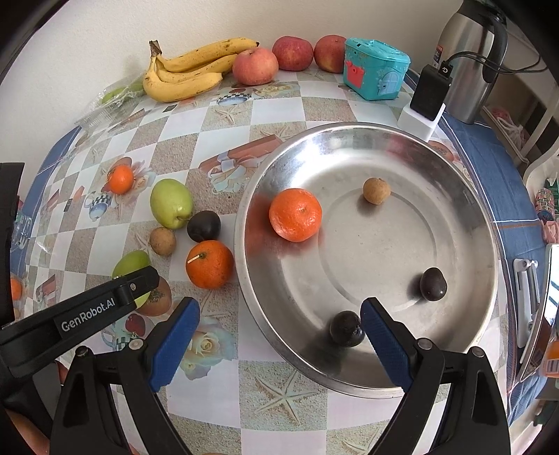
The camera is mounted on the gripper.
**Tell me which of the spot at pixel 187,289 and the spot at pixel 281,125 is more distant from the lens.**
The spot at pixel 281,125.

**I need to know which of the spot at pixel 227,238 and the spot at pixel 350,107 is farther from the camera.**
The spot at pixel 350,107.

**Depth of the spot at pixel 432,193 from the viewer (centimetres)? A rough figure will do. Spell it out.**
Eighteen centimetres.

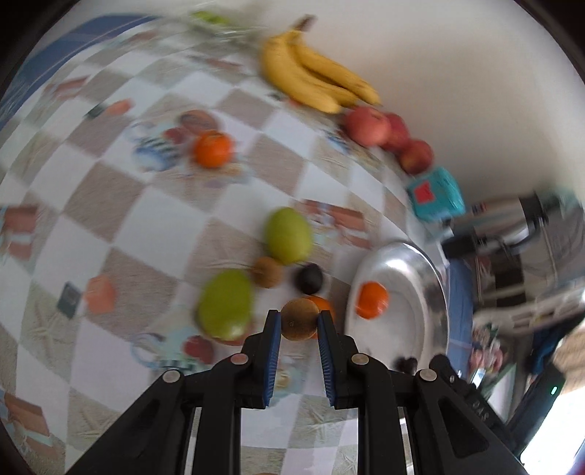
**Tell me which of the dark plum at 309,279 and the brown kiwi at 299,320 is more distant from the lens.**
The dark plum.

**I need to know which of the spot at pixel 384,132 and the spot at pixel 404,390 is farther from the camera.**
The spot at pixel 384,132.

**Depth of the steel bowl at 427,277 from the viewer (centimetres)? A rough figure will do. Spell it out.**
Thirty centimetres.

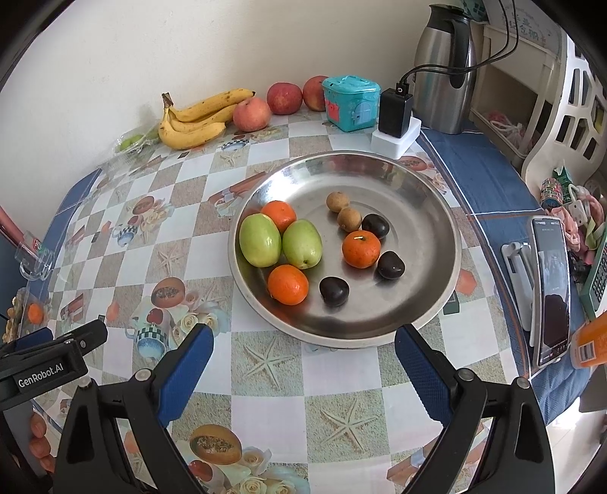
**Tell me which of the spot at pixel 228,121 and the round stainless-steel dish at 417,212 is more distant from the lens.**
The spot at pixel 228,121.

**I need to know which of the spot at pixel 175,244 and the spot at pixel 222,410 is farther from the camera.**
The spot at pixel 175,244.

**Depth of the spot at pixel 428,290 from the viewer (centimetres)? A rough figure will do. Spell it out.**
Nineteen centimetres.

